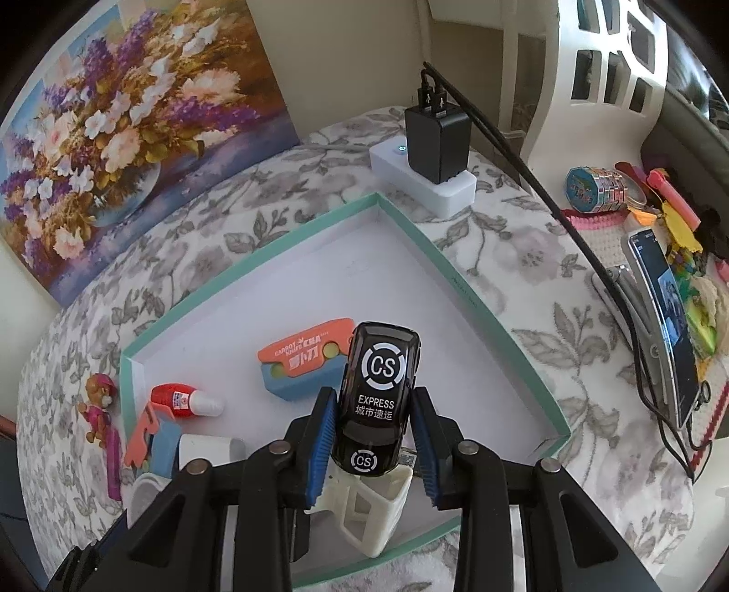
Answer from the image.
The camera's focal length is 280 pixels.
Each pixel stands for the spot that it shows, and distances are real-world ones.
how far point column 264, row 407 from point column 394, row 237 I'd say 0.169 m.
Where along the depth axis is point column 264, row 407, counting from the camera? Around 0.181 m.
Distance from camera: which is greater, point column 449, row 292 or point column 367, row 460? That's point column 449, row 292.
What distance is point column 452, row 125 from the camera at? Point column 452, row 125 sits about 0.165 m away.
